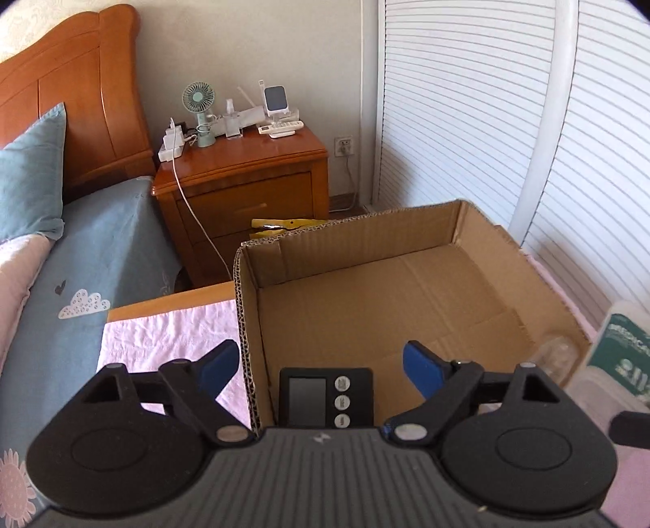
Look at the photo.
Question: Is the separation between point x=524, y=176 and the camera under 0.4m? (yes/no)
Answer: no

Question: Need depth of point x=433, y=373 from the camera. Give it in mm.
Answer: around 106mm

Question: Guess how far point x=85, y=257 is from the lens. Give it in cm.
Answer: around 51.5cm

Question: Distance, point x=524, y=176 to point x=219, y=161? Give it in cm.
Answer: around 73.5cm

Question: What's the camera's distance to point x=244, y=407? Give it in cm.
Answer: around 23.2cm

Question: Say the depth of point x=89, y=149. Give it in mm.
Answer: around 663mm

